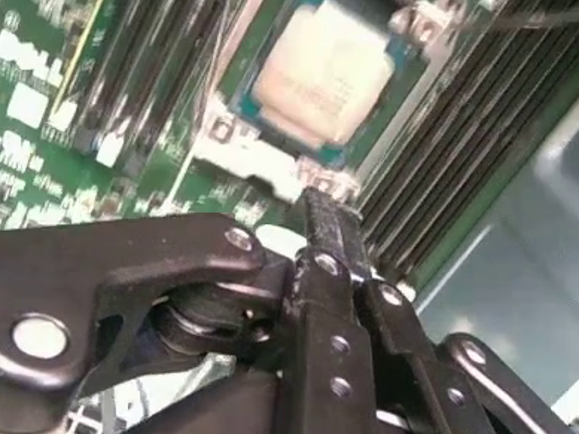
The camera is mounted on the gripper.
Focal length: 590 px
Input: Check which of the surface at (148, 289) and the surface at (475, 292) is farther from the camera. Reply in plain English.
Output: Of the surface at (148, 289) and the surface at (475, 292), the one with the larger depth is the surface at (475, 292).
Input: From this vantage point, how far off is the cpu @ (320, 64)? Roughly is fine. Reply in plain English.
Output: In this image, the depth of the cpu @ (320, 64) is roughly 226 mm.
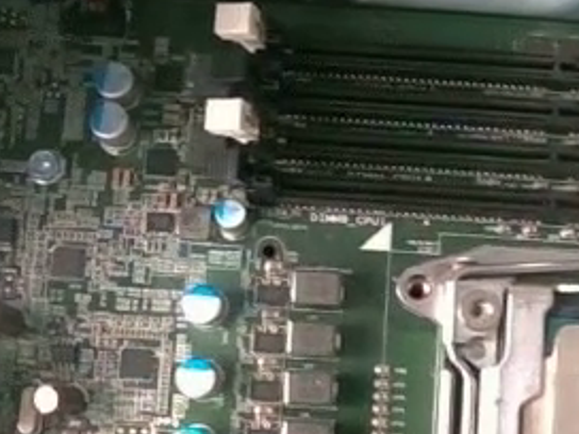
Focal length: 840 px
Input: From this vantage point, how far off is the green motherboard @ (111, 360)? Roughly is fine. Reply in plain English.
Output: In this image, the depth of the green motherboard @ (111, 360) is roughly 183 mm.
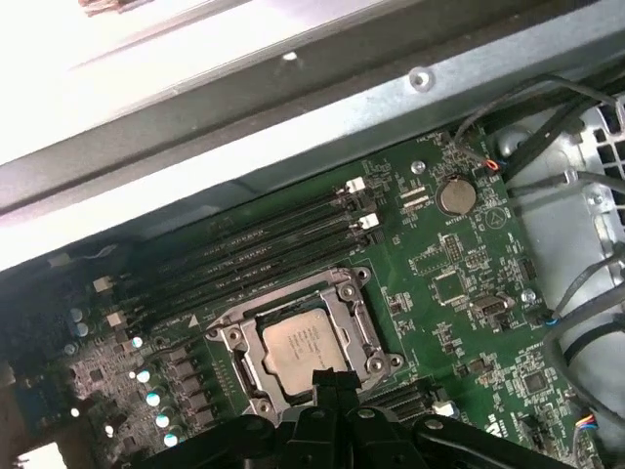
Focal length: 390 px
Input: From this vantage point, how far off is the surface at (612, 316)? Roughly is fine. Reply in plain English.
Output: In this image, the depth of the surface at (612, 316) is roughly 246 mm.
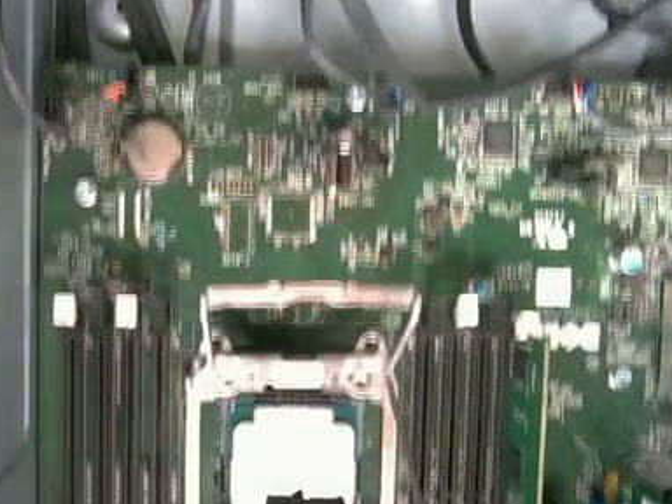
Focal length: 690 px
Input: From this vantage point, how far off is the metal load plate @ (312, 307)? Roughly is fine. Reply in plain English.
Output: In this image, the depth of the metal load plate @ (312, 307) is roughly 253 mm.
